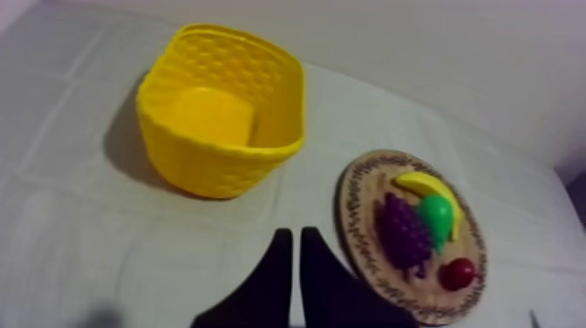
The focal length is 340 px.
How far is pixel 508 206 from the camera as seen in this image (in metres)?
0.726

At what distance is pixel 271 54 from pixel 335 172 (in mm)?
211

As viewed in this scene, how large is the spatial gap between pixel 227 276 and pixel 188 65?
1.009ft

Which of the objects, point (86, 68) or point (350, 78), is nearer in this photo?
point (86, 68)

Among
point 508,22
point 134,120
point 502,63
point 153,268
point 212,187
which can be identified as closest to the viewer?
point 153,268

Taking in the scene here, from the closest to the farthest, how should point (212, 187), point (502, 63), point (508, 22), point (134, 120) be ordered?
point (212, 187) < point (134, 120) < point (508, 22) < point (502, 63)

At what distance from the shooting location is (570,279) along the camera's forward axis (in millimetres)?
679

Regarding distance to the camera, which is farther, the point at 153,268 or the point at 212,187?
the point at 212,187

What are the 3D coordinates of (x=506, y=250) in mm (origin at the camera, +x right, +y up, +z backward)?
(465, -183, -611)

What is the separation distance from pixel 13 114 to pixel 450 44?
0.855 meters

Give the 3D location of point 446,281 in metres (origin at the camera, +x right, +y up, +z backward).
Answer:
(0.244, -0.182, -0.474)

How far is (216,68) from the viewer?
0.503 meters

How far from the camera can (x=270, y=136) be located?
45.1cm

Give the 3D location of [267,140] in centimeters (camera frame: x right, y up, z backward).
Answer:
(-3.4, 3.4, -44.8)

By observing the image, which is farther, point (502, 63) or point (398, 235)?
point (502, 63)

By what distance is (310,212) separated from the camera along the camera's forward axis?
18.63 inches

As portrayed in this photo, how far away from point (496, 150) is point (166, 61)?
3.026 feet

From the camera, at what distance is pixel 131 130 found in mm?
428

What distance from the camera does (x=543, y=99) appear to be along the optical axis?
2.655ft

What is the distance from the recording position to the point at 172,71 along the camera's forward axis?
43.9cm

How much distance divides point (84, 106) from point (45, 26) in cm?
25.2

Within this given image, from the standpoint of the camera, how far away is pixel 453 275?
1.516 feet

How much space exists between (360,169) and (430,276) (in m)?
0.210
